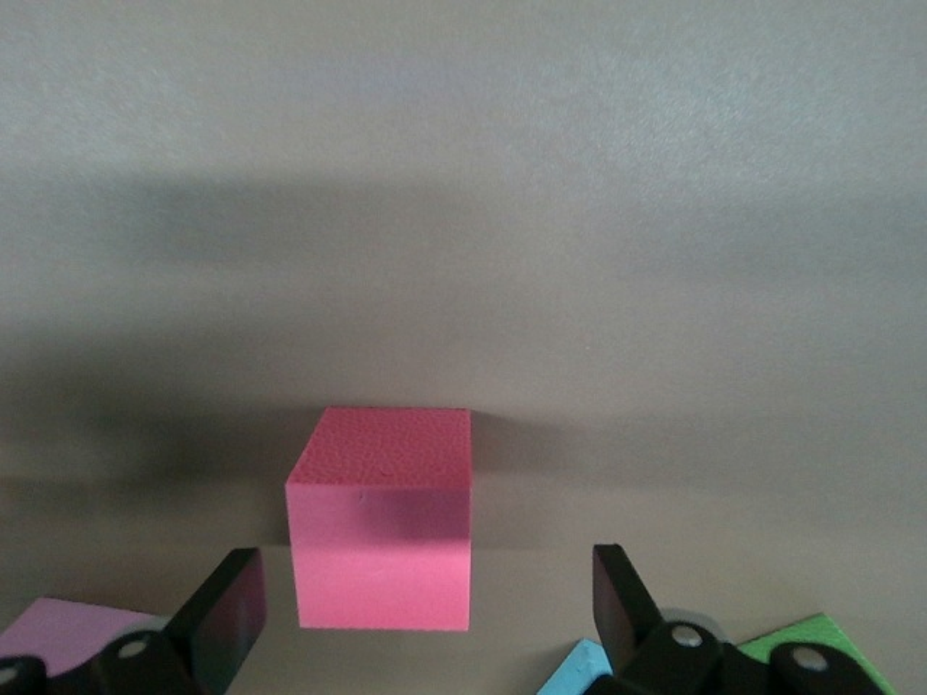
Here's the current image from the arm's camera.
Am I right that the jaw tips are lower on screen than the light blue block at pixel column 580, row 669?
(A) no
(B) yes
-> (A) no
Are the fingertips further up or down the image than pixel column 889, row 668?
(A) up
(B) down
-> (A) up
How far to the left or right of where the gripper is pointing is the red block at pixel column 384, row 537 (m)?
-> left by 0.016 m
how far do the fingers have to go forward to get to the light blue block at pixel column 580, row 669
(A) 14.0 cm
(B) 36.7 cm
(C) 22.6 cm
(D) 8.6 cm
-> (D) 8.6 cm
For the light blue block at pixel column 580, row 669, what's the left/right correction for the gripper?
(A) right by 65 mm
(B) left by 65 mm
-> (A) right by 65 mm
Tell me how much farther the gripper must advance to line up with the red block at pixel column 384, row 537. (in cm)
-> 1.7 cm
